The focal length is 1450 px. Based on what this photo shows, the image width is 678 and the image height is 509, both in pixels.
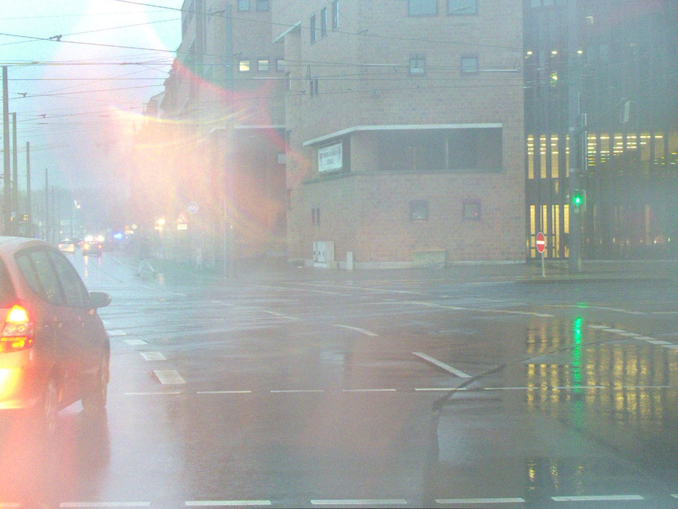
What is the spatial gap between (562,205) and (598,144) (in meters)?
8.44

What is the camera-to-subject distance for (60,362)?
955 centimetres

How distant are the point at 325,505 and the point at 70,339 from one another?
236cm

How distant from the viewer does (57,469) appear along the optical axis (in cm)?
943

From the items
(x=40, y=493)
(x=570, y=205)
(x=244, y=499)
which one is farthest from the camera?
(x=570, y=205)

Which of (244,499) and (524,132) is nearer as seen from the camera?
(244,499)

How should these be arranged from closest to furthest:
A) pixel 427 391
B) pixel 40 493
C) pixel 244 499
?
pixel 244 499 → pixel 40 493 → pixel 427 391

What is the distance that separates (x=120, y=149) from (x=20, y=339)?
4.60ft

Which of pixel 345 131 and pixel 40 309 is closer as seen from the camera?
pixel 40 309

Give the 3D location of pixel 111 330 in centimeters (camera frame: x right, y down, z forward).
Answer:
(-150, 50, 960)

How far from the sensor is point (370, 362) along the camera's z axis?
68402mm

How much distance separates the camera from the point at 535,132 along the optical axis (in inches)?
2605

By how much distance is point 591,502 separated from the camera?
8220 millimetres

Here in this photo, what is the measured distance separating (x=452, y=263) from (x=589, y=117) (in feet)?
33.5

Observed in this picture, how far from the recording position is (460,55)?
66368mm

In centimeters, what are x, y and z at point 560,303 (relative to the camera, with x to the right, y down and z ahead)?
(476, 103, 3110)

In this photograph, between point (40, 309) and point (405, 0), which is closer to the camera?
point (40, 309)

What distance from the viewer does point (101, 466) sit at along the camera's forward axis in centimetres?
949

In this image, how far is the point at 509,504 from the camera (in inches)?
323

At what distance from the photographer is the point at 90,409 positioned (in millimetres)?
9559

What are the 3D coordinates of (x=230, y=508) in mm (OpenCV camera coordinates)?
(-594, 1380, 7960)

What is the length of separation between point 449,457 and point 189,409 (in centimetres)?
182

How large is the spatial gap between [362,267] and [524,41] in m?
12.7
